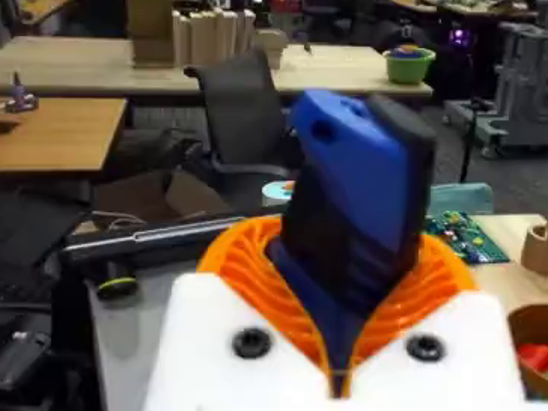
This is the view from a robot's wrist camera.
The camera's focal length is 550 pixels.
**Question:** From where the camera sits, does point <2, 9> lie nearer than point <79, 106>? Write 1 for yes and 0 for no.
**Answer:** 0

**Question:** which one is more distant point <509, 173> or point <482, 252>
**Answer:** point <509, 173>

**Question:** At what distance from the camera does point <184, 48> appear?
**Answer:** roughly 2.39 metres

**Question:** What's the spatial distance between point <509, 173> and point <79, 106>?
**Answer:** roughly 2.77 metres

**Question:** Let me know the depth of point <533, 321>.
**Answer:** roughly 0.59 metres

